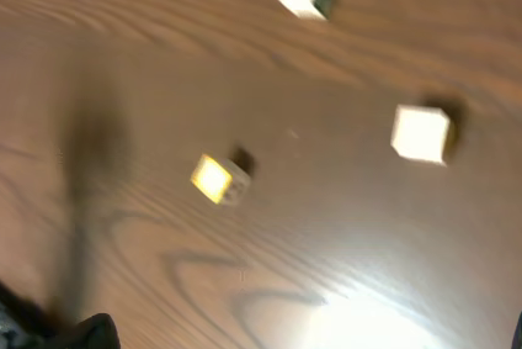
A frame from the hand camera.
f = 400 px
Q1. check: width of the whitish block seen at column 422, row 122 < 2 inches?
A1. yes

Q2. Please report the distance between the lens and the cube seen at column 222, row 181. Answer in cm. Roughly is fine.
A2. 35 centimeters or so.

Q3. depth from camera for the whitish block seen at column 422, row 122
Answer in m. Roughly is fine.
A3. Its depth is about 0.27 meters.

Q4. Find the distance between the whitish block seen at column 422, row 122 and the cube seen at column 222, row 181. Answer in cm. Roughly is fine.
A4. Around 18 centimeters, point to point.

